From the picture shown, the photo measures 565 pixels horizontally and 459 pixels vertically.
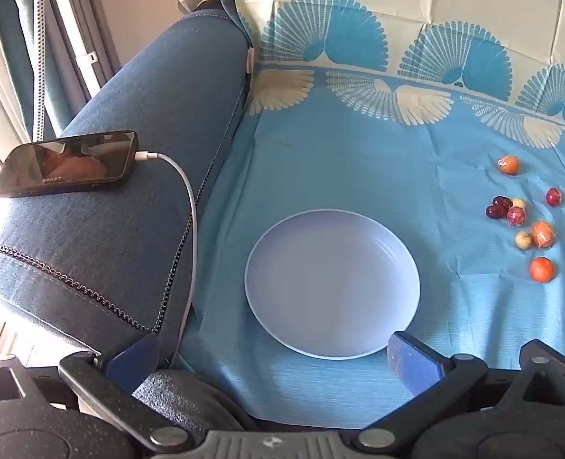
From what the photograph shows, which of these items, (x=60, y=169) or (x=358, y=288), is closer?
(x=60, y=169)

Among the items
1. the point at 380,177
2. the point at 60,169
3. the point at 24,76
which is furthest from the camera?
the point at 24,76

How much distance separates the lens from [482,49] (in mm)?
606

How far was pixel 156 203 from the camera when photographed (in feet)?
1.134

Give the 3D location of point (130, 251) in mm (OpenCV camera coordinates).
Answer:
(-140, 19, 304)

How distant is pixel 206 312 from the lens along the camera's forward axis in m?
0.368

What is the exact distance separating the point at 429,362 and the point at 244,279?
0.301 meters

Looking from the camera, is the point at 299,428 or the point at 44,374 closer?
the point at 44,374

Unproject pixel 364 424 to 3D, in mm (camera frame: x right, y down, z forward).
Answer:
(85, 197, 315)

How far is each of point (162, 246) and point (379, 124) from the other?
459 millimetres

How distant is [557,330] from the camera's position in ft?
1.140

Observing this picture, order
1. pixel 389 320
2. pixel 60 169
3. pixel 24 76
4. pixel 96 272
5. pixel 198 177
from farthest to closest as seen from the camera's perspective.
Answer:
pixel 24 76, pixel 198 177, pixel 389 320, pixel 60 169, pixel 96 272

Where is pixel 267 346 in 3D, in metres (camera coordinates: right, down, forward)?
(-0.015, 0.123, 0.359)

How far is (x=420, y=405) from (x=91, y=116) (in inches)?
17.69

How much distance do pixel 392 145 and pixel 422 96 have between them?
0.194m

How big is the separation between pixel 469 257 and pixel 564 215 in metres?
0.252

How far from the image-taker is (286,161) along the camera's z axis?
21.55 inches

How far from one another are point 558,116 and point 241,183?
2.603ft

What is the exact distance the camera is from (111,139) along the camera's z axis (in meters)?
0.334

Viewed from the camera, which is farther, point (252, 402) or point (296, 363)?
point (296, 363)

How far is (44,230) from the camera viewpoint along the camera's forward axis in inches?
10.46

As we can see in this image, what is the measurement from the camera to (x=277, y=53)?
674 mm

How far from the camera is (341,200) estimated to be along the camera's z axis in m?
0.502
